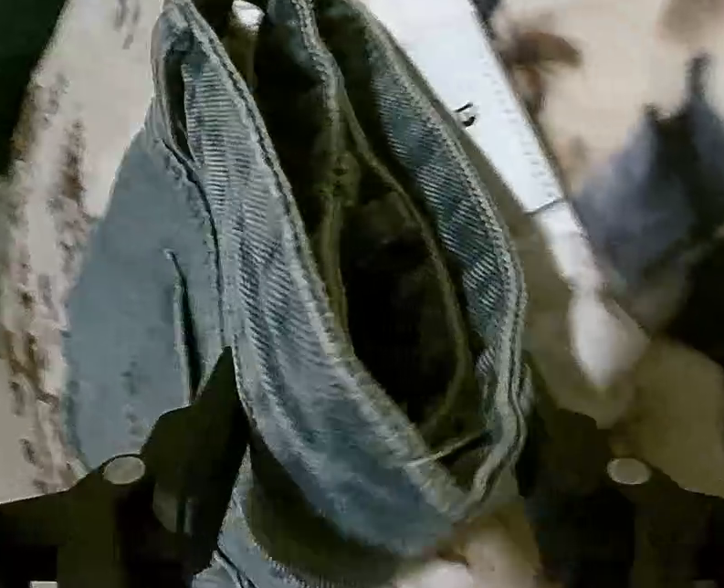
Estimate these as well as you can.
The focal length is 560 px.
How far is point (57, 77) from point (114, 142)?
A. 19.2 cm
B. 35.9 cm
B
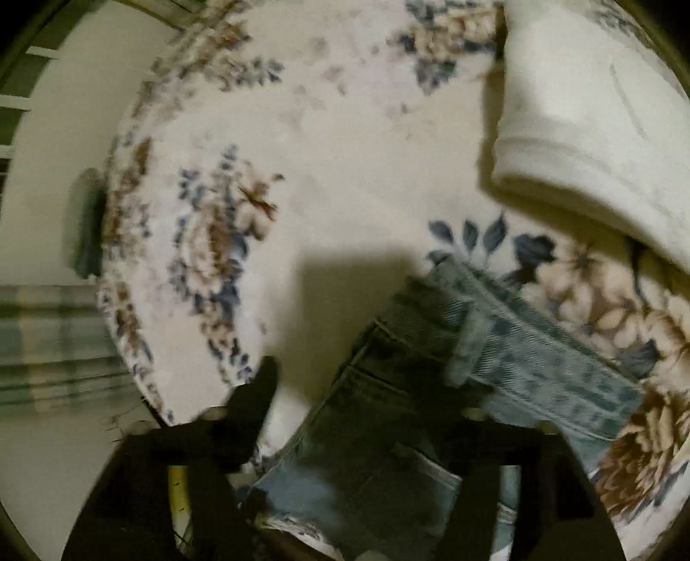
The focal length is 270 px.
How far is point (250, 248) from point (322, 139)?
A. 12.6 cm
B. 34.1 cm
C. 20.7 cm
A
